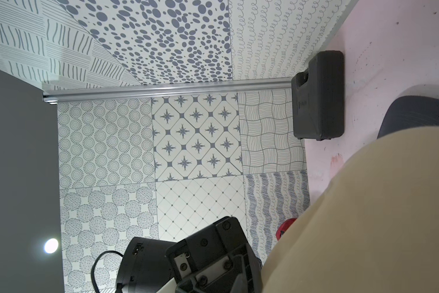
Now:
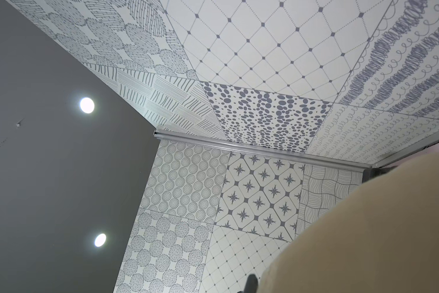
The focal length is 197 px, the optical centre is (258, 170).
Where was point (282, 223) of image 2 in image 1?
[227, 159]
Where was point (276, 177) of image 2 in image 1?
[210, 114]
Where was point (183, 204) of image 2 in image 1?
[112, 171]
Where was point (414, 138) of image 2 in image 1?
[327, 25]
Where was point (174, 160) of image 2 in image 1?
[83, 125]
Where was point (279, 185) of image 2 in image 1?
[215, 122]
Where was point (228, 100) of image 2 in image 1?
[103, 15]
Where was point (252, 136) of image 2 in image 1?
[166, 70]
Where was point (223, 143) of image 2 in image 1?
[138, 89]
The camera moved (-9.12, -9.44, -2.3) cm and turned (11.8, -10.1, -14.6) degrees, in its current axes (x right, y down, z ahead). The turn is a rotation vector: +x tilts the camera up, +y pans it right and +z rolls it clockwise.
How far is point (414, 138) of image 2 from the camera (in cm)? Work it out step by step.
In image 1: (327, 25)
Lens distortion: small, but non-square pixels can throw off triangulation
Estimated depth ≈ 54.5 cm
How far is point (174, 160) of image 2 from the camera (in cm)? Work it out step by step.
In image 1: (83, 125)
Lens distortion: small
Corrected for the turn = (83, 125) rotated by (-11.8, 10.1, 14.6) degrees = (151, 137)
Disparity in x = 151 − 174 = -23 px
Pixels from centre = 151 − 258 = -107 px
Depth = (focal length × move right − pixels from centre × move ahead) / disparity = (197 × (-9.12) − (-107) × (-2.3)) / (-23) = (-1796.64 − 246.1) / (-23) = -2042.74 / (-23) = 88.8 cm
